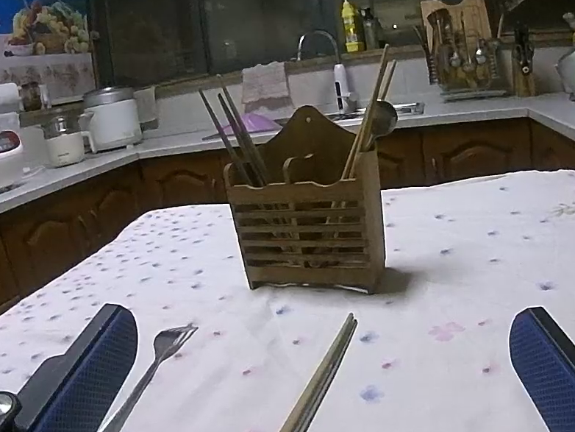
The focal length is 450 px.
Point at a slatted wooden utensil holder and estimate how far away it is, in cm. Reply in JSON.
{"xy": [312, 227], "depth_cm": 44.9}
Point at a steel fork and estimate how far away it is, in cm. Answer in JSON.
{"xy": [146, 383], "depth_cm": 32.1}
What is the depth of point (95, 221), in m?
1.428
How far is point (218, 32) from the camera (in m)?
2.268
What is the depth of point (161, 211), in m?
0.865
